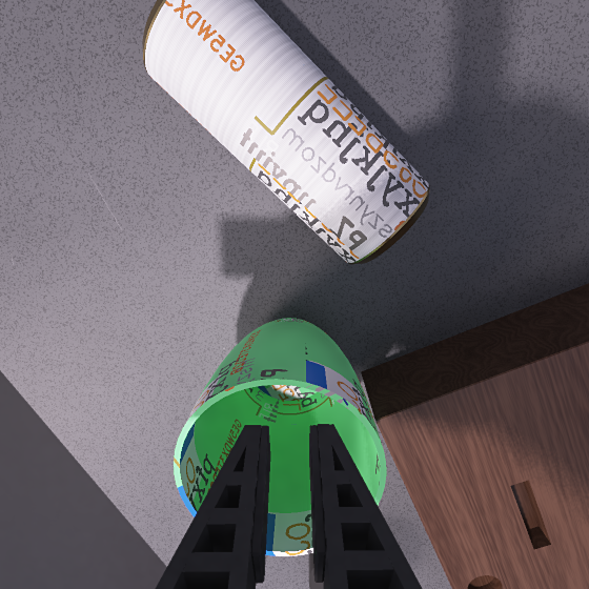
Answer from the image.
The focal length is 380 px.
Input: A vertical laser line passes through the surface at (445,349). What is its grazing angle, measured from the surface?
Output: 0°.
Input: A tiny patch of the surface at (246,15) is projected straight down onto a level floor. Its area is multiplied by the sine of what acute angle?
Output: 49°.
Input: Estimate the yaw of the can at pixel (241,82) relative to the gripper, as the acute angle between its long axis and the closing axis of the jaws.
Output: 43°.
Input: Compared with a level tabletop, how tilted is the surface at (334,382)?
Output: 90°.
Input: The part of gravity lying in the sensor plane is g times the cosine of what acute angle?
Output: 74°.
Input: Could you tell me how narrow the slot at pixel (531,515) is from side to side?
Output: 1.0 centimetres.
